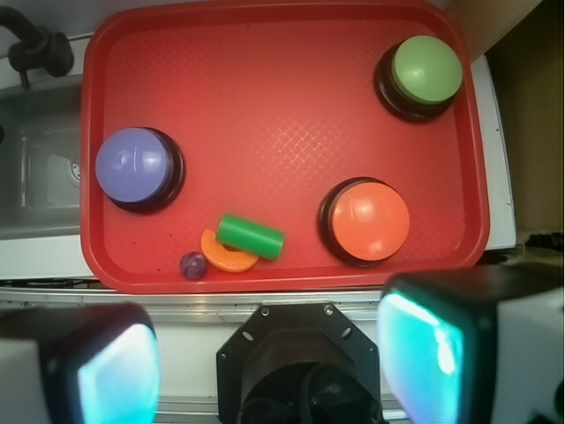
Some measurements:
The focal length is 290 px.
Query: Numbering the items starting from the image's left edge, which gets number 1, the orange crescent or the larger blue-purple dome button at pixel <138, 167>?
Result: the larger blue-purple dome button
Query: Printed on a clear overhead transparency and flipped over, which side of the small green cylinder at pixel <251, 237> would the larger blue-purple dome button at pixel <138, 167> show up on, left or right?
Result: right
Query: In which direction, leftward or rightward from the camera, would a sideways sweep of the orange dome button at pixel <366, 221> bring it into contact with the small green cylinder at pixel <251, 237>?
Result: leftward
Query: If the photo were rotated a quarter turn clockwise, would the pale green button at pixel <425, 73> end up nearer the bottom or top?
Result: bottom
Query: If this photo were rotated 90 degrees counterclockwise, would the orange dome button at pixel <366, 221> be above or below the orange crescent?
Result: above
